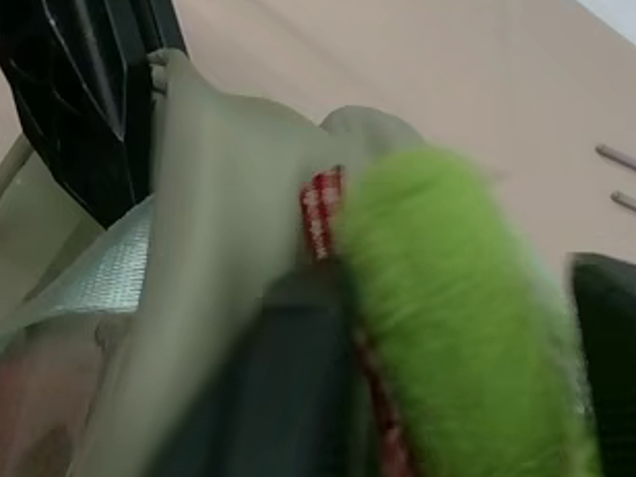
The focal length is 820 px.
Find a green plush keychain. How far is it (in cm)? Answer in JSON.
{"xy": [473, 341], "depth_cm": 9.2}
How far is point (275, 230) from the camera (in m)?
0.10
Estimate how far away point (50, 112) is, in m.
0.14
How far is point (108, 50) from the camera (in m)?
0.14
